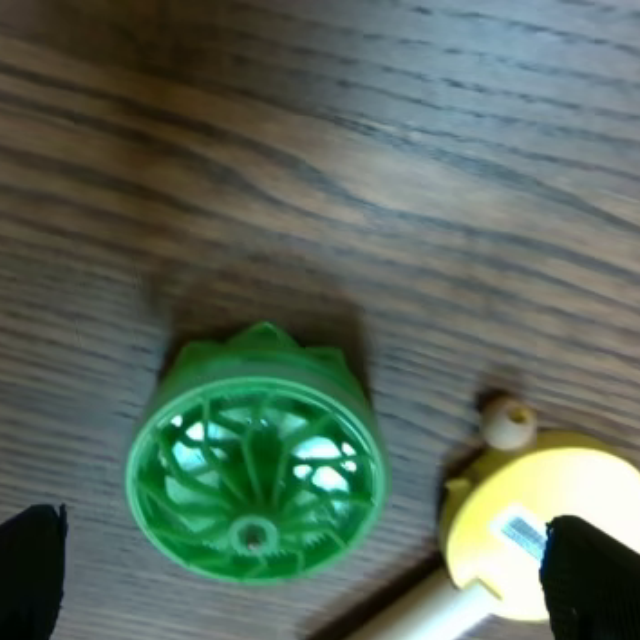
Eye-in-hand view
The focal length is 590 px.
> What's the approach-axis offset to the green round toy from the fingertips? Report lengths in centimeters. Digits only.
1.2
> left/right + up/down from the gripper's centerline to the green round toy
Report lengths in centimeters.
0.8 to the left and 0.2 up
